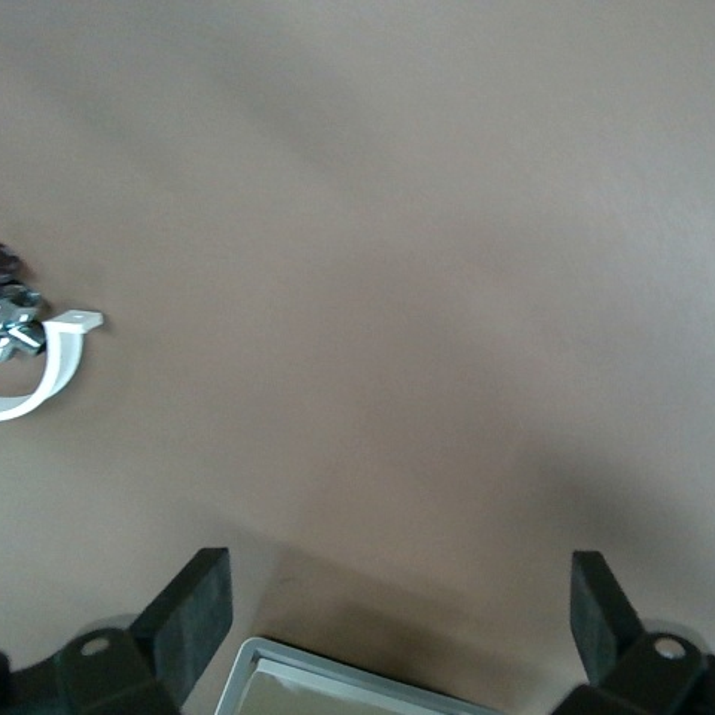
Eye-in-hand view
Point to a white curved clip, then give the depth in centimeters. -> (x=60, y=359), 40.0 centimetres
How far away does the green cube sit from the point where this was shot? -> No green cube in view, so I can't say.
